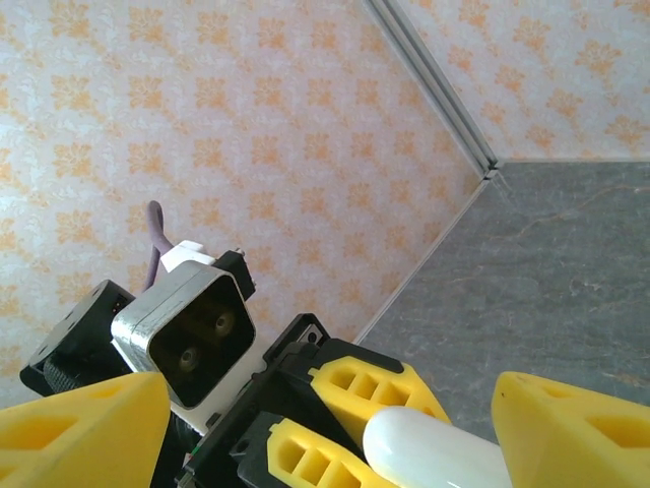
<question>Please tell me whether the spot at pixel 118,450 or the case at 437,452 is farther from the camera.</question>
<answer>The farther one is the case at 437,452.</answer>
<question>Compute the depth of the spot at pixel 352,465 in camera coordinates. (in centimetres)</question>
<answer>Roughly 13.3 cm from the viewpoint.</answer>
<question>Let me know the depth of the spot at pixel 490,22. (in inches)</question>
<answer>Depth: 23.6 in.</answer>
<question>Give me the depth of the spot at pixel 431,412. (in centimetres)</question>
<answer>I'd estimate 14.8 cm.</answer>
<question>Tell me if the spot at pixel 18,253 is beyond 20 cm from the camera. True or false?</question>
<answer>True.</answer>
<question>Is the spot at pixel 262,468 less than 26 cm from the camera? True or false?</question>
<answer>True.</answer>
